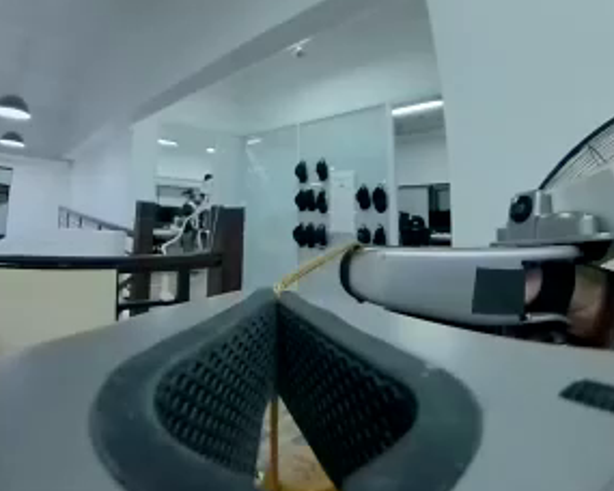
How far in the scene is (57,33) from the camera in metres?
2.95

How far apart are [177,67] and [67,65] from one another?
11.867 ft

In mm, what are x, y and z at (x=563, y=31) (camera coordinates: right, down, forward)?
(770, -539, 677)

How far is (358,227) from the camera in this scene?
3590 mm

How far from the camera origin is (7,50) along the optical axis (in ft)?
9.91

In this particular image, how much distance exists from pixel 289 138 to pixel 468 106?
3.50m

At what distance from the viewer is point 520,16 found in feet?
2.42

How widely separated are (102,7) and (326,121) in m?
3.14

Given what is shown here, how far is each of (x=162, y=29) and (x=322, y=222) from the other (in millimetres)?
2725

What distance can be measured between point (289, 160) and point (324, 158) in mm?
582

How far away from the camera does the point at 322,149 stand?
12.567 feet

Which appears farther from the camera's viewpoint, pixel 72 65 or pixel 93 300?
pixel 72 65

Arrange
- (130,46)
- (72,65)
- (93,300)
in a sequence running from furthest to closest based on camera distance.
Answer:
(72,65)
(130,46)
(93,300)

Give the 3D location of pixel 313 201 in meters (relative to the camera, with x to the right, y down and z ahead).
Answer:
(0.082, -0.521, 3.935)

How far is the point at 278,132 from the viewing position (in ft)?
14.11

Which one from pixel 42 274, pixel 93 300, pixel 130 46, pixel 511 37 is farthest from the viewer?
pixel 130 46

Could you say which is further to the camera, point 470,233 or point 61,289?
point 61,289

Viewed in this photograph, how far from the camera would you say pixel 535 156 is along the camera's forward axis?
81.9 cm

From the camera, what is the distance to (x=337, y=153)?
3.70 meters

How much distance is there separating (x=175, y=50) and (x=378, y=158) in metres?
2.29

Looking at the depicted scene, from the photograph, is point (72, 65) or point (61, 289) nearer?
point (61, 289)

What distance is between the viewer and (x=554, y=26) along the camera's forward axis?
687 millimetres

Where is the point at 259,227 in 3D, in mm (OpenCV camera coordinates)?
(-672, -246, 4683)
